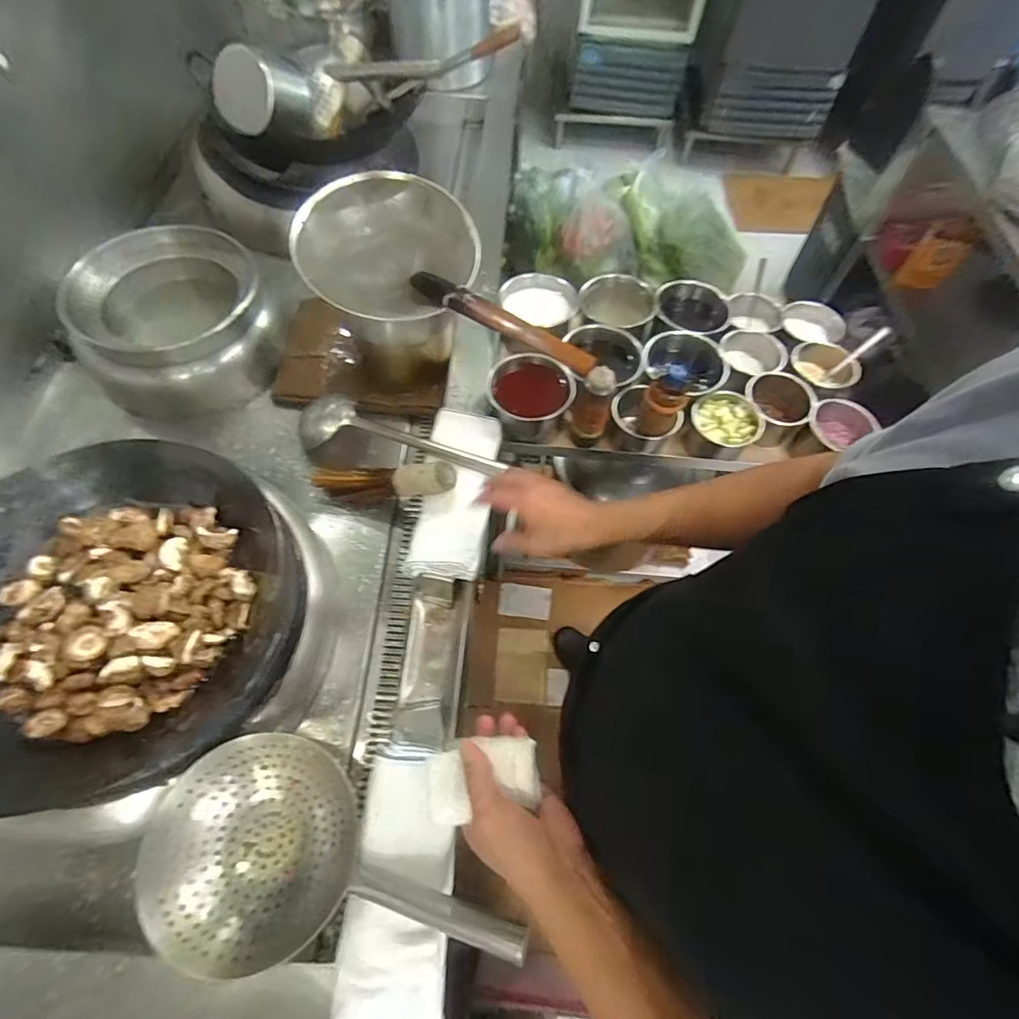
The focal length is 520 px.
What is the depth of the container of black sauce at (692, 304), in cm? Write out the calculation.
Edges: (656, 308), (729, 308)
Actual size ≈ 15.5 cm
Size in the image = 729 - 656 = 73 px
Depth = focal length * actual size / size in the image = 520 * 15.5 / 73 = 110.4 cm
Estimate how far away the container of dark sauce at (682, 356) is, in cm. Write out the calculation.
Edges: (643, 368), (729, 368)
Actual size ≈ 17.2 cm
Size in the image = 729 - 643 = 86 px
Depth = focal length * actual size / size in the image = 520 * 17.2 / 86 = 104.0 cm
